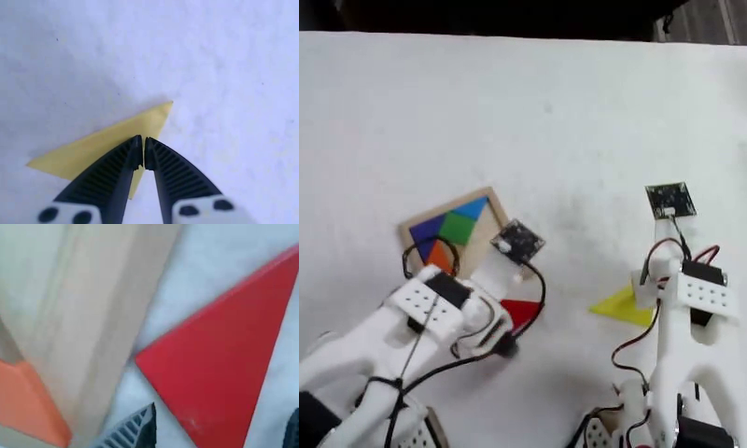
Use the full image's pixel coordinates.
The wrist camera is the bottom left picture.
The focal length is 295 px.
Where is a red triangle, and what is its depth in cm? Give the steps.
Pixel: (225, 362)
Edge pixels: (164, 334), (268, 366)
Apparent size = sqrt((268 - 164)^2 + (366 - 334)^2) = 109 px
Actual size: about 4.1 cm
Depth = focal length * actual size / apparent size = 295 * 4.1 / 109 = 11.1 cm
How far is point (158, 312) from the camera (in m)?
0.112
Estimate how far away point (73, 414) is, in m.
0.124
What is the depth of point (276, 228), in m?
0.103
